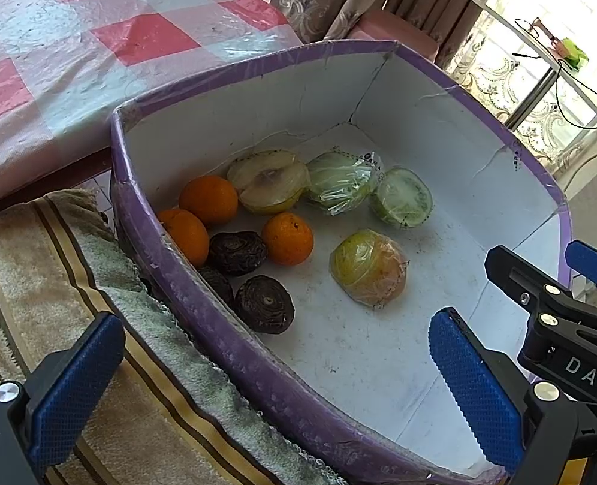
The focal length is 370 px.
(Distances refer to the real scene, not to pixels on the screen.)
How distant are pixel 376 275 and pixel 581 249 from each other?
15.0 cm

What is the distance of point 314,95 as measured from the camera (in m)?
0.303

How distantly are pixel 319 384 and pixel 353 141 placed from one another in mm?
259

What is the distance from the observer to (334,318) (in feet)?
0.873

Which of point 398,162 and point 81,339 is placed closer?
point 81,339

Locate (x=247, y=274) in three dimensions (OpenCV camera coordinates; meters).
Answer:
(-0.035, 0.023, 0.255)

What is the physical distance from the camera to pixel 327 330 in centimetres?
26.0

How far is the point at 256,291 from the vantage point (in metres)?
0.230

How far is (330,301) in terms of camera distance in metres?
0.272

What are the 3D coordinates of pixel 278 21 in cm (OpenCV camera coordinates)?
(-1.4, -17.2, 25.1)

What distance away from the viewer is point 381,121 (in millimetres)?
382

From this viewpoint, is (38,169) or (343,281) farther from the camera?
(343,281)

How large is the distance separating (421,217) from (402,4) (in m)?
1.382

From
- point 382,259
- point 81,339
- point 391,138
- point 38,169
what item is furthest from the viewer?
point 391,138

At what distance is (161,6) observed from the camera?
21.9cm

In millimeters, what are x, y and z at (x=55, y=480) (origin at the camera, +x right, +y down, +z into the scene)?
(-63, 66, 67)

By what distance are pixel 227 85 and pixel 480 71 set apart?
1745mm

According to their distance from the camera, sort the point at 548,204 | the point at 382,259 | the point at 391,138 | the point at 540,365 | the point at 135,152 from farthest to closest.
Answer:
the point at 391,138 > the point at 548,204 > the point at 382,259 > the point at 135,152 > the point at 540,365

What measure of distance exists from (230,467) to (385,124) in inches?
14.39

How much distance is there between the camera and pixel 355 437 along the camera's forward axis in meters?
0.112

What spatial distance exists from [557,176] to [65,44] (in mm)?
1812

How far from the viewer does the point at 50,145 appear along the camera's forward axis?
133mm

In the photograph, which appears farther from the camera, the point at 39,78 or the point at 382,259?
the point at 382,259
